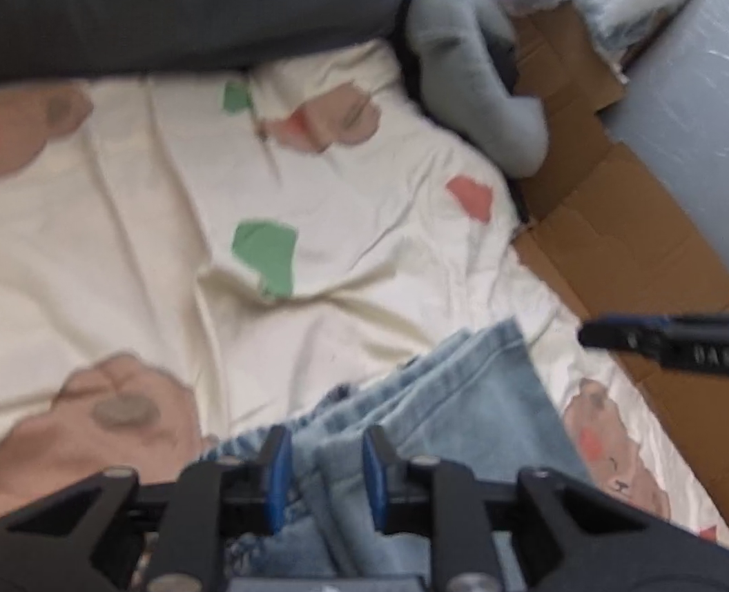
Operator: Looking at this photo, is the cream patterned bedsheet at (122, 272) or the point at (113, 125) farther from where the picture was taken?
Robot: point at (113, 125)
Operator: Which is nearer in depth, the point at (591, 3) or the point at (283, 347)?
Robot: point at (283, 347)
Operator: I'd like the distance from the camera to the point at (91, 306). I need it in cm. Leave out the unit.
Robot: 24.7
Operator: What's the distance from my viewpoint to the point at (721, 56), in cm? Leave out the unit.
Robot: 55.4
